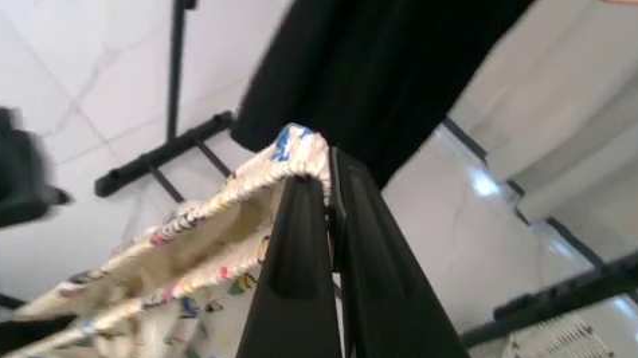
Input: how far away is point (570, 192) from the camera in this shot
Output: About 121 cm.
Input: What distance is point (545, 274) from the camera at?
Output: I'd say 128 cm.
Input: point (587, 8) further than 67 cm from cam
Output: Yes.
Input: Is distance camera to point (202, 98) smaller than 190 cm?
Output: Yes.
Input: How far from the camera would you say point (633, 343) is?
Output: 124 cm.
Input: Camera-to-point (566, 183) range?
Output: 121 cm, roughly.
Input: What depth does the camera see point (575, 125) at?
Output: 115 cm, roughly.
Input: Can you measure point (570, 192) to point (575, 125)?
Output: Around 18 cm, point to point.
